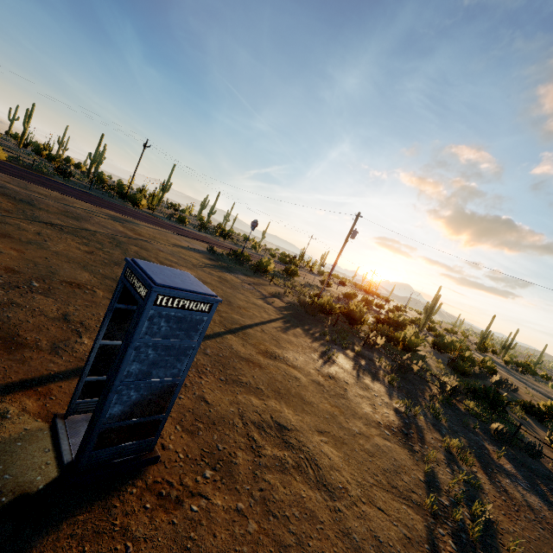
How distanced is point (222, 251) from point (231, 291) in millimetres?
15346

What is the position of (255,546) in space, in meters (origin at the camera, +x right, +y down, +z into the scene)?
(-0.28, 3.56, 3.64)

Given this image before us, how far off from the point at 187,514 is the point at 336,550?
7.48 feet

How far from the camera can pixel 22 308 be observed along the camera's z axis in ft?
20.5

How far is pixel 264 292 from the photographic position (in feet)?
66.3

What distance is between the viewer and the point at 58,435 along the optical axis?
3.76m

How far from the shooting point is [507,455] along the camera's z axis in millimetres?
10766

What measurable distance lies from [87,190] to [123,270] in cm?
3478

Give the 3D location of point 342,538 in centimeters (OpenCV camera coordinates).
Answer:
(103, 409, 431)

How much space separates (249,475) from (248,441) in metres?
0.77

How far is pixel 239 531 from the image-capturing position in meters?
3.74

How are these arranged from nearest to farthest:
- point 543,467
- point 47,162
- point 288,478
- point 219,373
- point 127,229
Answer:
point 288,478 → point 219,373 → point 543,467 → point 127,229 → point 47,162

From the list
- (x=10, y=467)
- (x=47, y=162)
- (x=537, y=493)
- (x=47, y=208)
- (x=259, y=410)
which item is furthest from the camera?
(x=47, y=162)

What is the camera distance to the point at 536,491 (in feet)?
29.2

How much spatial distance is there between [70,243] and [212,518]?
12343mm

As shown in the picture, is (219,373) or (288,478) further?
(219,373)

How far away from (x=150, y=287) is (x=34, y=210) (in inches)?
638

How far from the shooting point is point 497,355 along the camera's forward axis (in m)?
79.7

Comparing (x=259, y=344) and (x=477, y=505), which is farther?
(x=259, y=344)

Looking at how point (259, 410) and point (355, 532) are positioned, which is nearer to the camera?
point (355, 532)

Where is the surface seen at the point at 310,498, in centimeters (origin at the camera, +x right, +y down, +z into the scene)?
(59, 383, 476)

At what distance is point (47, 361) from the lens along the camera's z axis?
5.13 meters

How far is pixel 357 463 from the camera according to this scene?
6.30m
